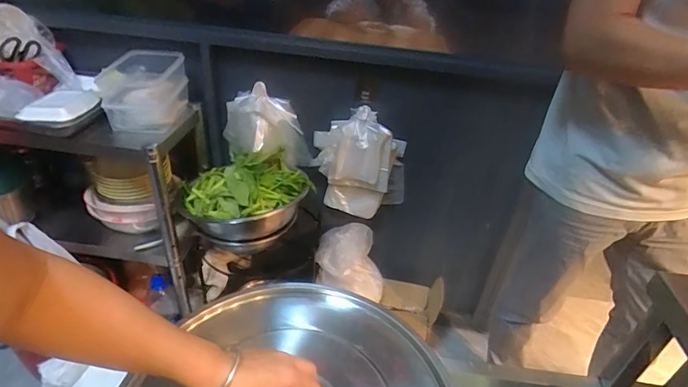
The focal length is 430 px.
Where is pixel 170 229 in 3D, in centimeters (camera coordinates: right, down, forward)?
(-45.9, 9.5, 114.3)

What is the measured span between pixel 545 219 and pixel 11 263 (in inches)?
38.21

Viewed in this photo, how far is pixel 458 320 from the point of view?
1.657 meters

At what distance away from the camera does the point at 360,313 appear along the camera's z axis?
636 millimetres

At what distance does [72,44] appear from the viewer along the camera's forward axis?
4.386 feet

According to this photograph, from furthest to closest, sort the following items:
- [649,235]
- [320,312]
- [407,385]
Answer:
[649,235], [320,312], [407,385]

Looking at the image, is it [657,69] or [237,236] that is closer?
[657,69]

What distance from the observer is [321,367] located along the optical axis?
563 millimetres

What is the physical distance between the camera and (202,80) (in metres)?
1.164

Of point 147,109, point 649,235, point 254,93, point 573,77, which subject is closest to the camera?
point 573,77

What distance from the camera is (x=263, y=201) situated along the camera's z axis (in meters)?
1.137

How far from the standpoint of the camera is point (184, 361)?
1.343 ft

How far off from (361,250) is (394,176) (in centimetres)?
25.5

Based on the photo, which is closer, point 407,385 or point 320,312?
point 407,385

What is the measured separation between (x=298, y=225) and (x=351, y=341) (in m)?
0.853

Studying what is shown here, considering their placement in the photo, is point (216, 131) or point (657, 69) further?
point (216, 131)

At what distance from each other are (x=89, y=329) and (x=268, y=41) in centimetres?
98.7

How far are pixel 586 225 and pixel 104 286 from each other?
0.888m

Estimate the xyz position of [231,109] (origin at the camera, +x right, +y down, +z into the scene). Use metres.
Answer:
(-0.319, -0.239, 1.229)

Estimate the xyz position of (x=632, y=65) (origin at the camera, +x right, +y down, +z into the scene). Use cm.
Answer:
(53.3, -23.6, 79.9)

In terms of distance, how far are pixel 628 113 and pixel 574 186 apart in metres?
0.185

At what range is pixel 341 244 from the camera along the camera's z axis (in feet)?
4.391

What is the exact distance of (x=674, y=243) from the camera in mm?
914
